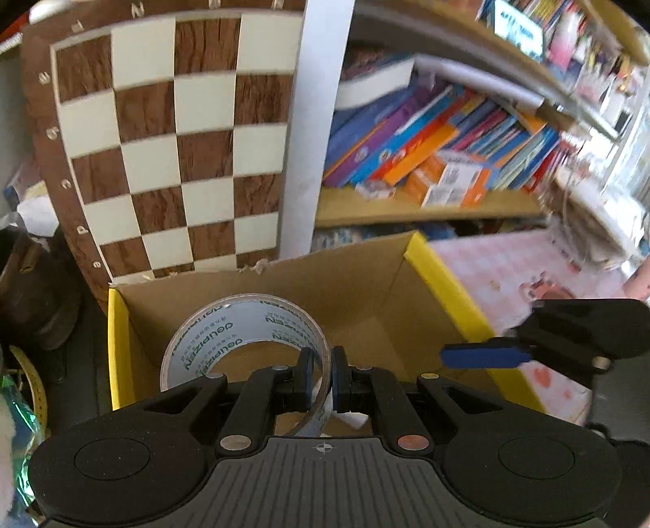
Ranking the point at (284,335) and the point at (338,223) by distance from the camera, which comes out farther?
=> The point at (338,223).
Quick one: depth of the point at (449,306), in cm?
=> Approx. 22.1 centimeters.
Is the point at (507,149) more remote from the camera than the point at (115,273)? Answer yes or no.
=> Yes.
